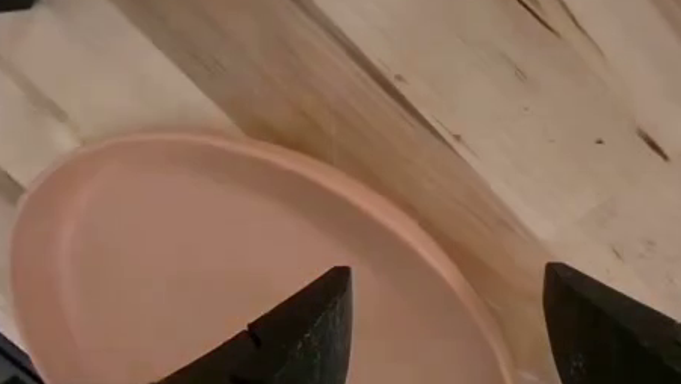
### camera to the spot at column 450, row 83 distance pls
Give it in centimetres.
12 cm.

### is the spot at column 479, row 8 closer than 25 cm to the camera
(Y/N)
Y.

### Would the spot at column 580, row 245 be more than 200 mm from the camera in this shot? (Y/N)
N.

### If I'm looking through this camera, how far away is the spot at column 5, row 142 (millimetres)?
194 mm.

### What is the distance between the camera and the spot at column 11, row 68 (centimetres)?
18 cm.

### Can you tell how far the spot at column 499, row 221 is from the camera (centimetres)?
13 cm.

